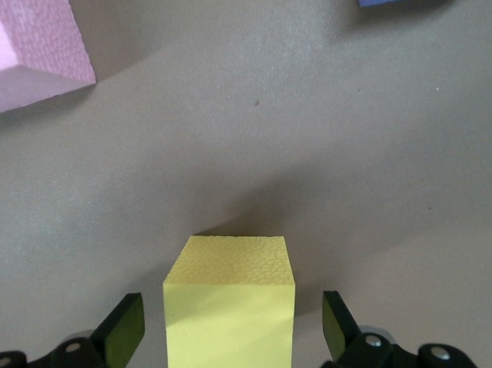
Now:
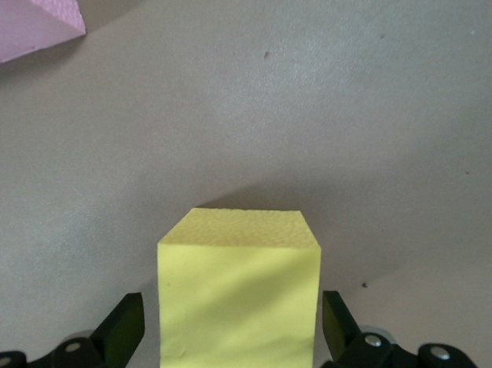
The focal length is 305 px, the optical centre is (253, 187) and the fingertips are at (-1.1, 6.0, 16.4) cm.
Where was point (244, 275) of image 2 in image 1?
[233, 305]
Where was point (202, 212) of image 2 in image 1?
[198, 241]
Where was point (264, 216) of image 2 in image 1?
[252, 244]
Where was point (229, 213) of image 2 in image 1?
[221, 241]
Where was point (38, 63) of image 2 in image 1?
[53, 107]
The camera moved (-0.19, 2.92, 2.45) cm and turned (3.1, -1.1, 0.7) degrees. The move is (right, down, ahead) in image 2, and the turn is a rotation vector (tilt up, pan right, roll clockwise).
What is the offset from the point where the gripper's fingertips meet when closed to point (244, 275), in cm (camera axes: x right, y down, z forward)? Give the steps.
In image 1: (233, 305)
Lens distortion: small
Without the rotation = (233, 305) rotated by (-3.1, 1.1, -0.7) degrees = (240, 324)
Shift in y = 324 - 275 = 49 px
Pixels from centre = 324 - 187 = 137 px
Depth = (focal length * move down - pixels from centre * move ahead) / shift = (305 * 2.92 - 137 * 2.45) / 49 = (890.6 - 335.65) / 49 = 554.95 / 49 = 11.3 cm
Right of the camera = (x - centre x) * depth / focal length = (244 - 253) * 11.3 / 305 = -0.3 cm
Down from the camera = (y - centre y) * depth / focal length = (275 - 187) * 11.3 / 305 = 3.3 cm
From the fingertips = (right, down, depth) - fingertips = (-0.3, 3.3, 11.3) - (-1.1, 6.0, 16.4) = (0.8, -2.7, -5.1) cm
Between the fingers? no
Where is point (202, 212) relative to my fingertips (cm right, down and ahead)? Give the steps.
In image 1: (198, 241)
Lens distortion: small
Without the rotation = (198, 241) rotated by (-3.1, 1.1, -0.7) degrees = (204, 259)
Shift in y = 259 - 212 = 47 px
Pixels from centre = 259 - 187 = 72 px
Depth = (focal length * move down - pixels from centre * move ahead) / shift = (305 * 2.92 - 72 * 2.45) / 47 = (890.6 - 176.4) / 47 = 714.2 / 47 = 15.2 cm
Right of the camera = (x - centre x) * depth / focal length = (202 - 253) * 15.2 / 305 = -2.5 cm
Down from the camera = (y - centre y) * depth / focal length = (212 - 187) * 15.2 / 305 = 1.2 cm
From the fingertips = (right, down, depth) - fingertips = (-2.5, 1.2, 15.2) - (-1.1, 6.0, 16.4) = (-1.4, -4.8, -1.2) cm
Between the fingers? no
